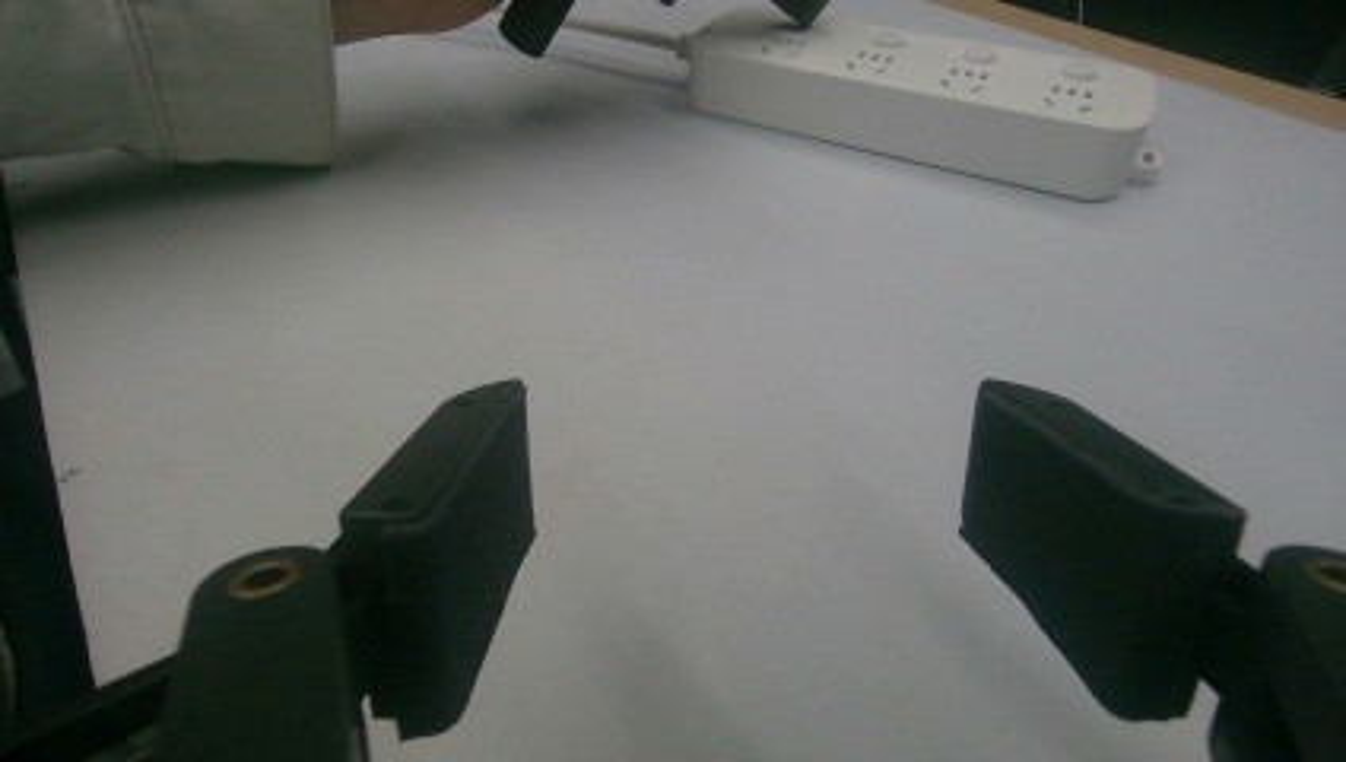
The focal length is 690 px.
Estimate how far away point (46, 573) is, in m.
0.17
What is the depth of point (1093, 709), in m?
0.14
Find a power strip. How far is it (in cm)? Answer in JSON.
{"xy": [934, 96], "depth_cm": 28.2}
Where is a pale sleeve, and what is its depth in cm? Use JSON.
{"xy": [176, 80], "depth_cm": 26.1}
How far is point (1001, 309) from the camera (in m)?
0.24
